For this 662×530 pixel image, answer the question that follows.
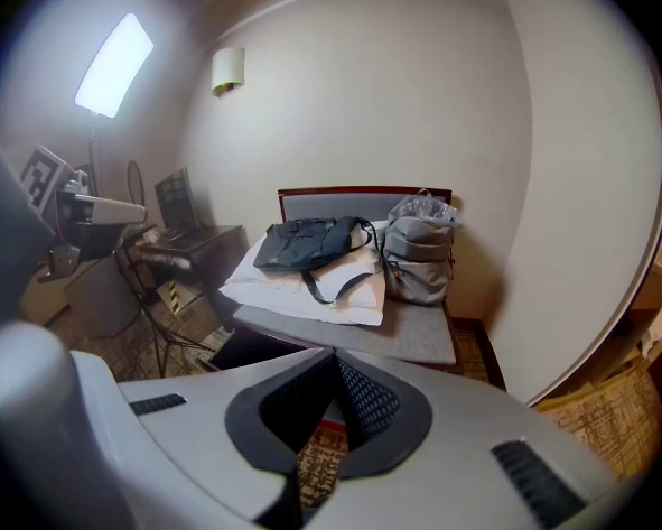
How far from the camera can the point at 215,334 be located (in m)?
1.099

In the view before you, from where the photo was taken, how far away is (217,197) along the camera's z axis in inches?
43.74

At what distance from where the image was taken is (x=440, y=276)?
0.572 m

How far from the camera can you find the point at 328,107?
63.6 centimetres

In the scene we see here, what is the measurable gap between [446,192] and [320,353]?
85.8 centimetres

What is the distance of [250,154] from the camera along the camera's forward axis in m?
0.867

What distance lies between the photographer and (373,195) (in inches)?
29.56

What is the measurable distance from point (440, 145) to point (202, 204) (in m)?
1.718

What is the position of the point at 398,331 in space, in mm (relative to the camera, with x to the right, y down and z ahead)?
(230, 228, 538)

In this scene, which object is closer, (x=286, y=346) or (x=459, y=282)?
(x=286, y=346)

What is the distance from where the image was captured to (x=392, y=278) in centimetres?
64.9

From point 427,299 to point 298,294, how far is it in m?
0.515

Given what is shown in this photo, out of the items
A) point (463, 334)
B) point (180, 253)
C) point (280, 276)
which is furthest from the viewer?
point (463, 334)

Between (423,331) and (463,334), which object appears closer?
(423,331)

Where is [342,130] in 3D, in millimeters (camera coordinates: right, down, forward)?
(52, -640, 677)

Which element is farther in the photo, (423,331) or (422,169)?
(422,169)

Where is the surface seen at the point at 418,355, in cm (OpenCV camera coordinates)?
(26.9, 28.1, 45.3)

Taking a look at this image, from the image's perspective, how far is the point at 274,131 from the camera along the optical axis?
2.504 ft

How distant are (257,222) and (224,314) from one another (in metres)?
0.712

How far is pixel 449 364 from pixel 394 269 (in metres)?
0.378

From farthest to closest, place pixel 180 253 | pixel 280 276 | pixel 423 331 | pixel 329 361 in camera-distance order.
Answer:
pixel 180 253
pixel 280 276
pixel 423 331
pixel 329 361

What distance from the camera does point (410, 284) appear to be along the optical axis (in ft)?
1.988

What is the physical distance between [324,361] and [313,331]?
51.7 cm
